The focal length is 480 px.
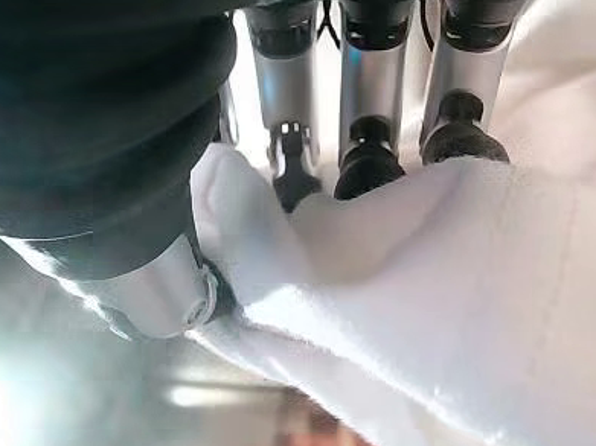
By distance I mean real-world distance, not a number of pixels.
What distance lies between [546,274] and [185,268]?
0.071 meters

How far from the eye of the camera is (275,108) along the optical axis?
13.1 cm

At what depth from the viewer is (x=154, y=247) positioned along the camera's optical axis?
0.078m

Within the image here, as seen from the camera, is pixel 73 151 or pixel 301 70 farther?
pixel 301 70

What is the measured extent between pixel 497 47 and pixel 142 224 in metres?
0.093

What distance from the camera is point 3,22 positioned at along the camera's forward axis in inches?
1.66

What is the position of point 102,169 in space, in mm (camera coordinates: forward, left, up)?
(64, 25, 7)

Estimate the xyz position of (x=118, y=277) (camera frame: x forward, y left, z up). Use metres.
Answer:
(0.079, 0.029, -0.009)

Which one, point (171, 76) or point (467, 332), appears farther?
point (467, 332)

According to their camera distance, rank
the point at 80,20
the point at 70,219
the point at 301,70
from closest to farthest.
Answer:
1. the point at 80,20
2. the point at 70,219
3. the point at 301,70

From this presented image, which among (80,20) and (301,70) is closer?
(80,20)

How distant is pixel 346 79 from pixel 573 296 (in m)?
0.079

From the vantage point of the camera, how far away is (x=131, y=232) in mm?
73

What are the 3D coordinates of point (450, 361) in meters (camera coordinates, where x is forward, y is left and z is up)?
(0.091, -0.029, -0.027)

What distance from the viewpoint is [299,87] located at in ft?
0.418

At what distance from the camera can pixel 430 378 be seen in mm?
91

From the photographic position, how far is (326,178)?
0.147 metres

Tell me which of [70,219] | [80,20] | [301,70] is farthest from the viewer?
[301,70]

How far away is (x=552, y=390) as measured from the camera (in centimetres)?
8.8

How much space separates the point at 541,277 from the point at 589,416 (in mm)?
26

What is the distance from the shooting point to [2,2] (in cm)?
4.1

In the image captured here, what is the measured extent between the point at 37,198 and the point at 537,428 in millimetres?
91
